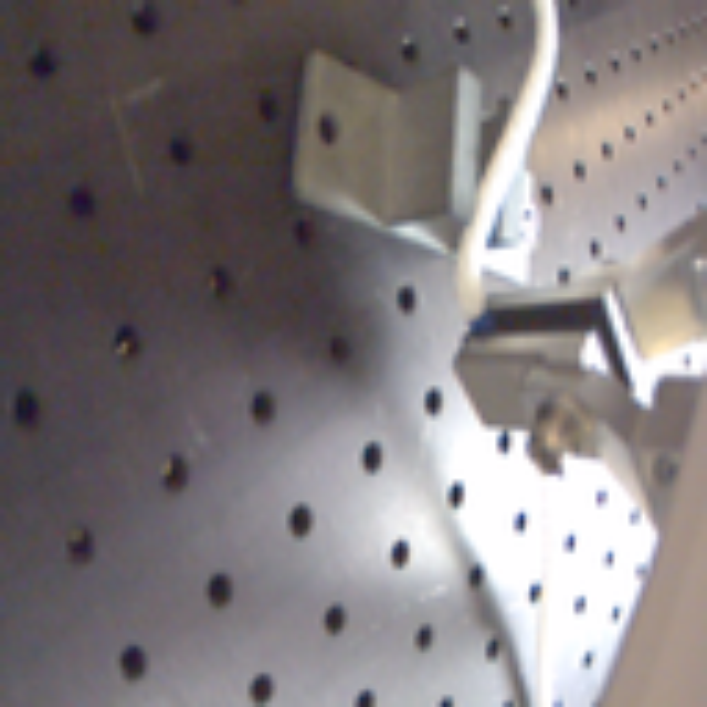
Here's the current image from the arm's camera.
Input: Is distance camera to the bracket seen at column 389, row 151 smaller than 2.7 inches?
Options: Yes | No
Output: No
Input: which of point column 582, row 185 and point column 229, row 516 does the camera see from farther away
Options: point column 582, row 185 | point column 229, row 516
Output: point column 582, row 185
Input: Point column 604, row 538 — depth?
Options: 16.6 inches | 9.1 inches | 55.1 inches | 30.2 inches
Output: 9.1 inches
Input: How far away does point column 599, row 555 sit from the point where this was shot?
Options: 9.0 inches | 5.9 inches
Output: 9.0 inches
